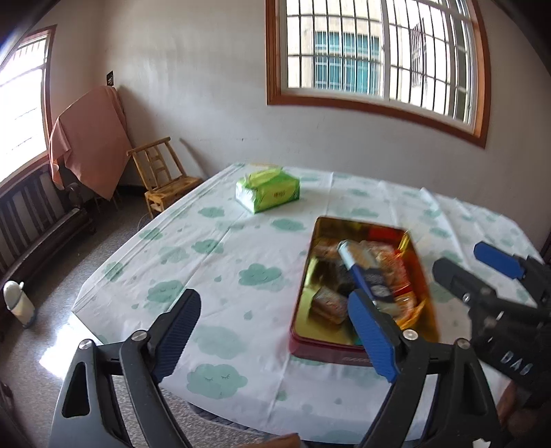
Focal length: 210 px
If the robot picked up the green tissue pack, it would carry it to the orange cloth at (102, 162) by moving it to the left in the frame.
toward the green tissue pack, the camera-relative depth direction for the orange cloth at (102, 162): closer
